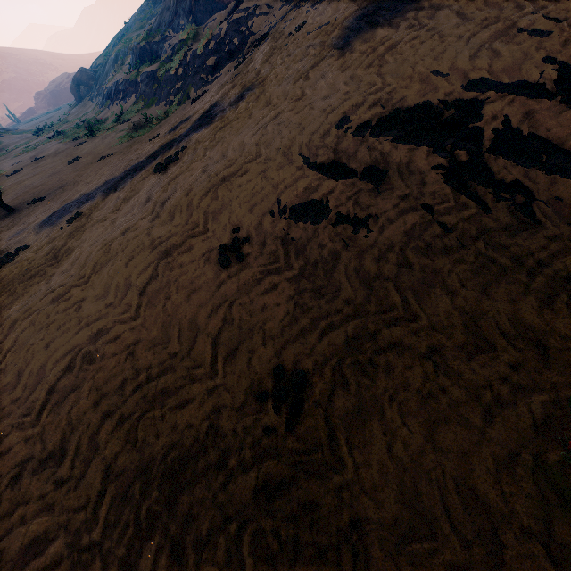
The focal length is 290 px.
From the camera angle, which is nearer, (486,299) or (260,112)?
(486,299)

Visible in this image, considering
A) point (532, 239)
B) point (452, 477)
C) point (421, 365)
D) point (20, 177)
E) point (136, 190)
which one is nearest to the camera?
point (452, 477)

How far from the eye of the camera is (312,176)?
3.75 m

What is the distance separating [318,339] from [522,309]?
175 cm

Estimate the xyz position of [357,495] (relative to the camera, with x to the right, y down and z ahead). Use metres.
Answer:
(0.48, 1.41, 1.92)

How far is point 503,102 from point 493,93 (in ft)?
0.58

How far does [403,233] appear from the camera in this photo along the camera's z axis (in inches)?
124

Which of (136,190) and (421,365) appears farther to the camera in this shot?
(136,190)

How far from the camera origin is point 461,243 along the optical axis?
9.53 feet

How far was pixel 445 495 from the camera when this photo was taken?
5.90 feet

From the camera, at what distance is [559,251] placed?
263 cm

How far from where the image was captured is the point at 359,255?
316cm

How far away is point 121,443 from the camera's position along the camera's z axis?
8.59ft

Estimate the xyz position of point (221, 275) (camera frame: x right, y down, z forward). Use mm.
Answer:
(-784, -126, 3508)

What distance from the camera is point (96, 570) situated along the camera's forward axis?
2.02m

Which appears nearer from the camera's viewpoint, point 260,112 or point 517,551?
point 517,551

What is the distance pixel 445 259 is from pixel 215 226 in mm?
2846

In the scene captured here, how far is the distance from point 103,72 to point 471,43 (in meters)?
41.7

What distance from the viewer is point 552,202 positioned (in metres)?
2.84

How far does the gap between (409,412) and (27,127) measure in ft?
206

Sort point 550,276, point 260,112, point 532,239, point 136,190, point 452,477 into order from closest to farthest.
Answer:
1. point 452,477
2. point 550,276
3. point 532,239
4. point 260,112
5. point 136,190

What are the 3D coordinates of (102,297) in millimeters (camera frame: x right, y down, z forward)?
(-2534, 166, 3945)

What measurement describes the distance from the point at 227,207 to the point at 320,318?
2.19 meters
